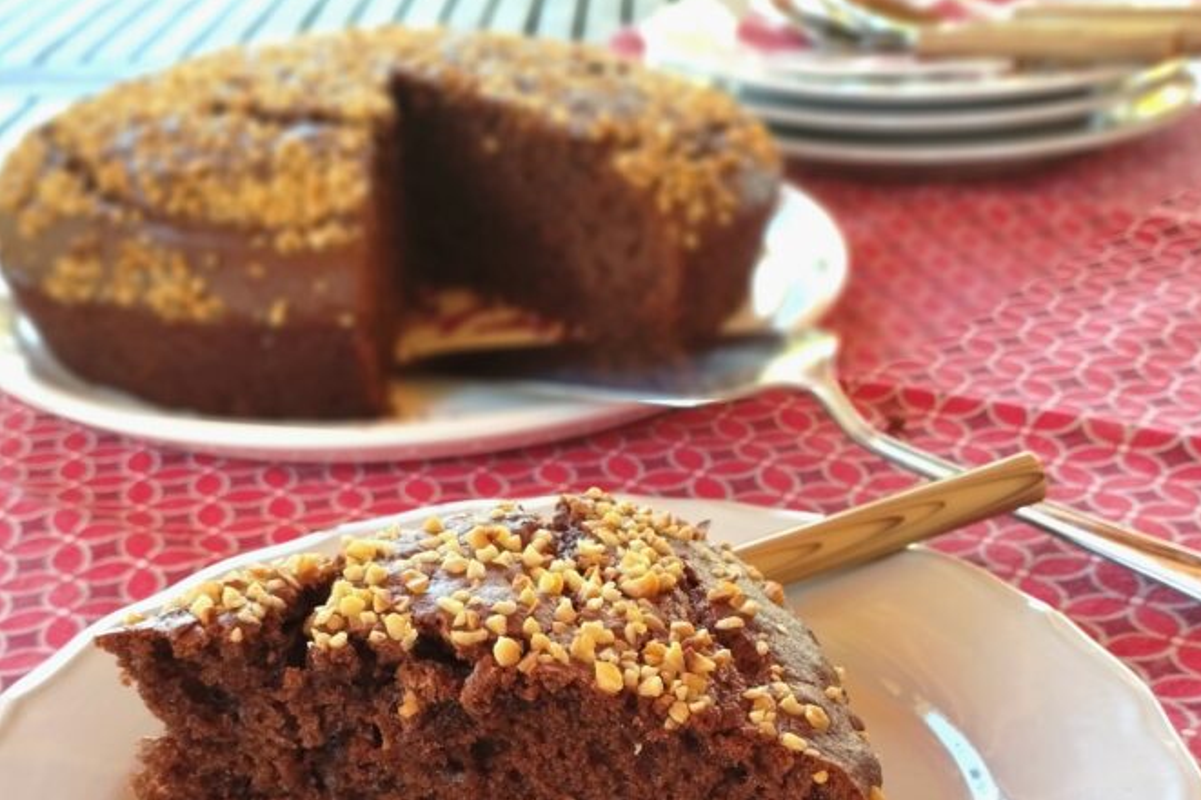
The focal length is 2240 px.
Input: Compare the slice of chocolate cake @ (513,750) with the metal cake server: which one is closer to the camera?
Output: The slice of chocolate cake.
